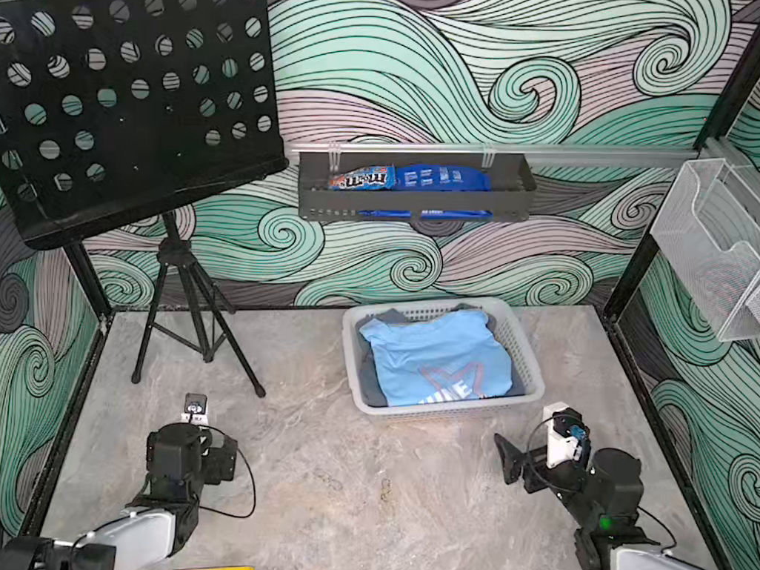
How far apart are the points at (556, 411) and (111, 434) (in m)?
0.788
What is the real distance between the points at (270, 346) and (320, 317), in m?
0.139
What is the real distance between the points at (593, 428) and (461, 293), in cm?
41.6
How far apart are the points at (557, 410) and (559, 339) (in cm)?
48.3
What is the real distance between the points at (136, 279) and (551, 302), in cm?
96.3
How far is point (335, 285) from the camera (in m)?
1.230
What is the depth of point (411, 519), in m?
0.931
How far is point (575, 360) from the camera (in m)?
1.151
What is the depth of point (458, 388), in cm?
99.8
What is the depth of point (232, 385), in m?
1.102
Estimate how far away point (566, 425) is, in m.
0.731
